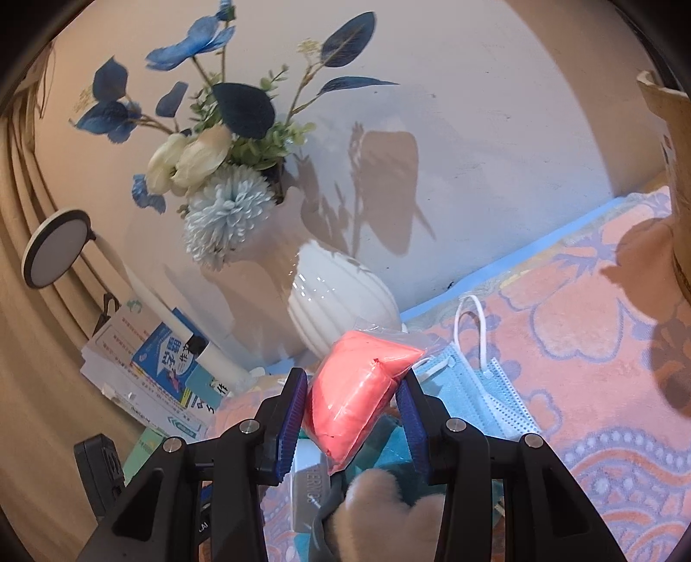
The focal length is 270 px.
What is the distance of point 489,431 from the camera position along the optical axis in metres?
0.112

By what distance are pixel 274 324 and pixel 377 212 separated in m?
0.245

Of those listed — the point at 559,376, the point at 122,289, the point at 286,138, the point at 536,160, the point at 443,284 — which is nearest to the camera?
the point at 559,376

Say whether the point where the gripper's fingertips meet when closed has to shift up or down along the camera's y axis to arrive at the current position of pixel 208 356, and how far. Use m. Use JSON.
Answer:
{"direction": "down", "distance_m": 0.049}

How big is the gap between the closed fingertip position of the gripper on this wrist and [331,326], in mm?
86

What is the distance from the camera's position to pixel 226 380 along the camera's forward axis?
1.391 ft

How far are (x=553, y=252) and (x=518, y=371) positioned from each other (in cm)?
12.2

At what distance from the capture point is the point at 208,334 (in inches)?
19.20

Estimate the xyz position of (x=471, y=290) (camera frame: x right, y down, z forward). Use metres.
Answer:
(0.119, -0.015, 0.238)

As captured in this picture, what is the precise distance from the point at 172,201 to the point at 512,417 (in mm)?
453

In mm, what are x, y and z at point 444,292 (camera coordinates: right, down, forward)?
(109, -16, 290)

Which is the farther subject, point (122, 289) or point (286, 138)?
point (122, 289)

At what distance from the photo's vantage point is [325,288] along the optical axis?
0.209m

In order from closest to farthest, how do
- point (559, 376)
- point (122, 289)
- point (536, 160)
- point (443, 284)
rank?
point (559, 376) < point (536, 160) < point (443, 284) < point (122, 289)

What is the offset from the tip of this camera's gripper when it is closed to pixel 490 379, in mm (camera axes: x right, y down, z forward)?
(86, 9, 14)

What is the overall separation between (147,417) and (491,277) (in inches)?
22.75

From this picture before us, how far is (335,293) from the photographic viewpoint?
210 mm

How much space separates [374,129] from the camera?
0.203 metres

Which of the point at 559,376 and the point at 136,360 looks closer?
the point at 559,376

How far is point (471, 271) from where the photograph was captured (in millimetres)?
264

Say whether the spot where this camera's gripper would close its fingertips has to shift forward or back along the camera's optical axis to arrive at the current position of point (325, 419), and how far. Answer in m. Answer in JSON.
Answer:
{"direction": "back", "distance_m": 0.026}

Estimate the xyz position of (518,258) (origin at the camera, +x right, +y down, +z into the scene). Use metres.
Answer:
(0.166, -0.047, 0.219)

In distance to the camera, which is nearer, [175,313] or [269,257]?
[269,257]

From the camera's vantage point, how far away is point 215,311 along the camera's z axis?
435mm

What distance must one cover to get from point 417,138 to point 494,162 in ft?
0.243

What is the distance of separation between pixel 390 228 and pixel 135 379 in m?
0.497

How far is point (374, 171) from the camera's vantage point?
0.753 feet
